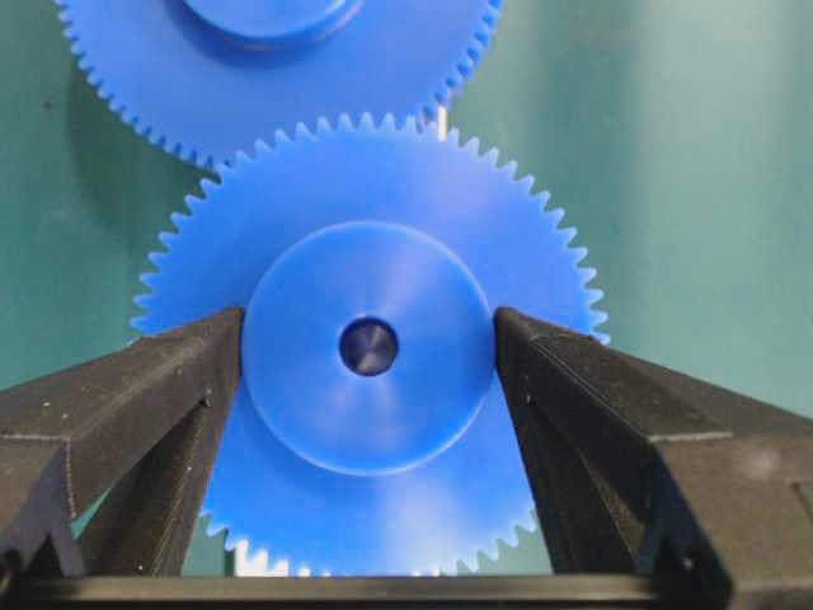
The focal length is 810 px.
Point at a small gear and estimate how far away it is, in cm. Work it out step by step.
Location: (369, 240)
Edge pixels: (300, 125), (460, 559)
Apparent size = √((460 − 300)² + (559 − 125)²) = 463 px
Real size ≈ 9.5 cm
Depth = focal length × real size ÷ apparent size = 810 × 9.5 ÷ 463 = 16.6 cm
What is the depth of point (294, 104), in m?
0.172
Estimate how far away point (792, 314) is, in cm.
23.3
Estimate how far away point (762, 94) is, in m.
0.224
